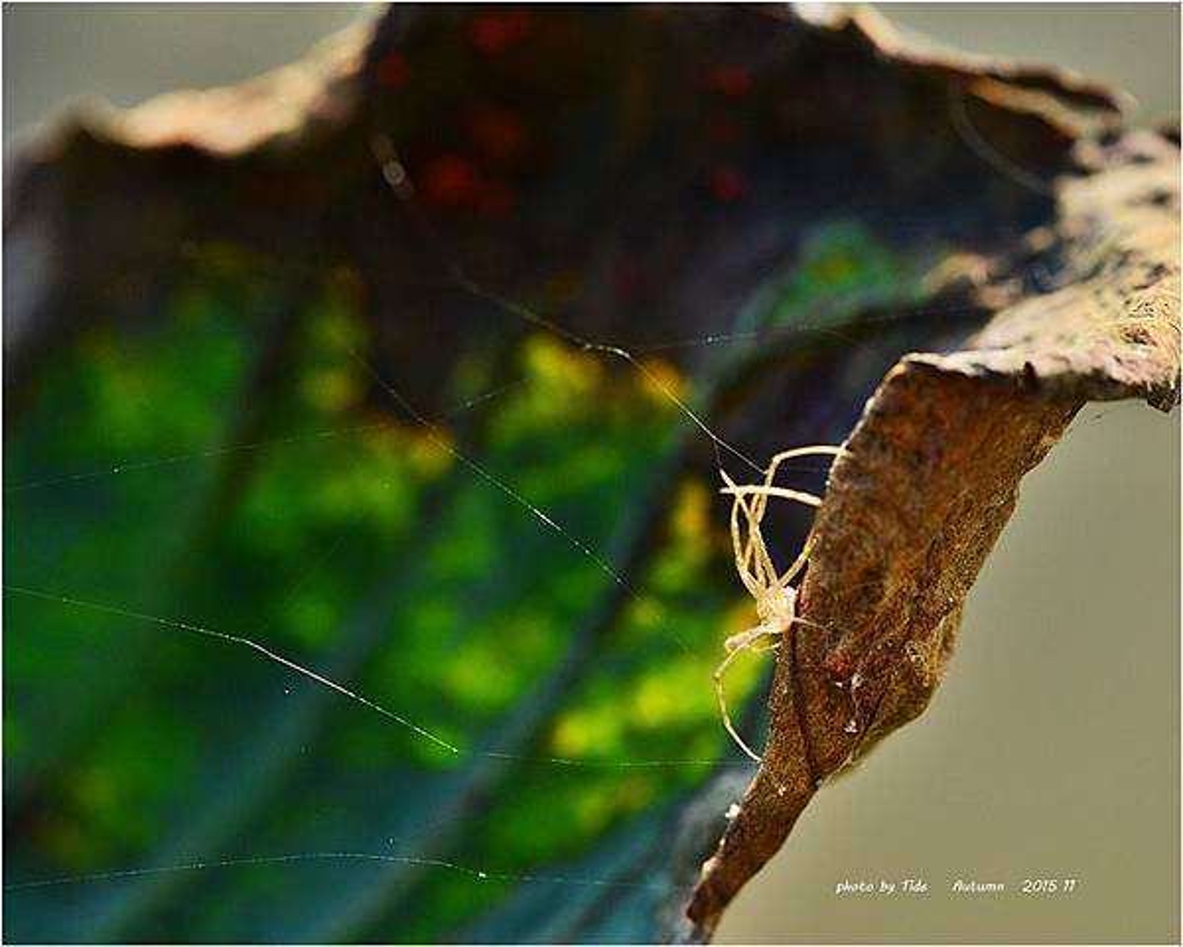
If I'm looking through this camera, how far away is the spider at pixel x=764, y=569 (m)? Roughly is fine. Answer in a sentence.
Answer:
From where the picture was taken, the spider at pixel x=764, y=569 is about 0.15m away.
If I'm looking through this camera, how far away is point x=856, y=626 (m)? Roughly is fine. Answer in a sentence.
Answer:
From where the picture was taken, point x=856, y=626 is about 0.12m away.
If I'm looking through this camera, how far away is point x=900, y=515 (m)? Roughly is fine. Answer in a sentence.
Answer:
From where the picture was taken, point x=900, y=515 is about 0.12m away.
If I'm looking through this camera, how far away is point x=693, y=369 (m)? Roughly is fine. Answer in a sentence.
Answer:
From where the picture was taken, point x=693, y=369 is about 0.17m away.
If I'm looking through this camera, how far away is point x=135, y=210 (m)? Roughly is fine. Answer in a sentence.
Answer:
From where the picture was taken, point x=135, y=210 is about 0.17m away.
